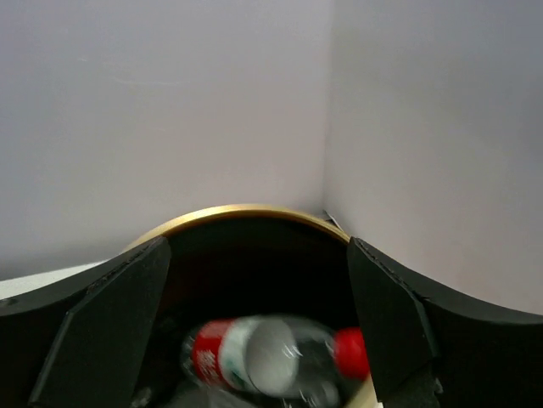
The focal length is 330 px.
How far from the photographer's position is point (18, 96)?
50.6 centimetres

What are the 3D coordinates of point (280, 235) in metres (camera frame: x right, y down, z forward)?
(0.009, 0.026, 0.334)

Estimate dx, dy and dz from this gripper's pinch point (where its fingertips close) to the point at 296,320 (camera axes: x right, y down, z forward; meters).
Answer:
(0.028, 0.080, 0.139)

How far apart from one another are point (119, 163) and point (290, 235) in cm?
42.1

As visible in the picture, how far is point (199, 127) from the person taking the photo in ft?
2.02

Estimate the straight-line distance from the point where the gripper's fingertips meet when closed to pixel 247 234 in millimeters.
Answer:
193

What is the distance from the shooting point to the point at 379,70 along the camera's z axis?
0.48 meters

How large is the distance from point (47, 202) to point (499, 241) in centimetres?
70.1

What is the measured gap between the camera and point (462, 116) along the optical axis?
13.99 inches

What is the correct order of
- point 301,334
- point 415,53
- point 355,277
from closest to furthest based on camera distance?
1. point 355,277
2. point 301,334
3. point 415,53

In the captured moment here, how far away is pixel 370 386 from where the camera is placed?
0.596 ft

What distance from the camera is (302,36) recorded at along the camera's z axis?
1.904 feet

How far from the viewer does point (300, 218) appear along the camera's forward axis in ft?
1.03

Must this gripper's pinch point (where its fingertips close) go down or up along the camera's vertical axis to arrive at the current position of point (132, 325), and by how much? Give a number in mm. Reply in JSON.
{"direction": "down", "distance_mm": 23}

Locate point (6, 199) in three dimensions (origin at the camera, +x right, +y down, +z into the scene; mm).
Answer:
(-470, -17, 581)

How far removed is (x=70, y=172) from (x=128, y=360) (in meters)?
0.58

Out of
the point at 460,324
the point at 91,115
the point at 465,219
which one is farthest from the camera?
the point at 91,115

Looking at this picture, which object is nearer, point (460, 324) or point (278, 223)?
point (460, 324)

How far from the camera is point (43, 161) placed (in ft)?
1.85

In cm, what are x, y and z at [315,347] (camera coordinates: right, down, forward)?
(3.3, 10.6, 25.4)

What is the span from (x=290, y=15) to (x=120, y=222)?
501 millimetres

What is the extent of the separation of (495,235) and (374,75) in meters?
0.29

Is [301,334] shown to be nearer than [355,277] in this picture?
No

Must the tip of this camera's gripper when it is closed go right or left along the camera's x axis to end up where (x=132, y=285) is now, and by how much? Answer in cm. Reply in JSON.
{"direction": "left", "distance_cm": 4.1}

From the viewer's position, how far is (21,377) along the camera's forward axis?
0.07 m

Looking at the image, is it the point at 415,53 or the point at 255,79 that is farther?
the point at 255,79

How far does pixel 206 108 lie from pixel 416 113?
13.96 inches
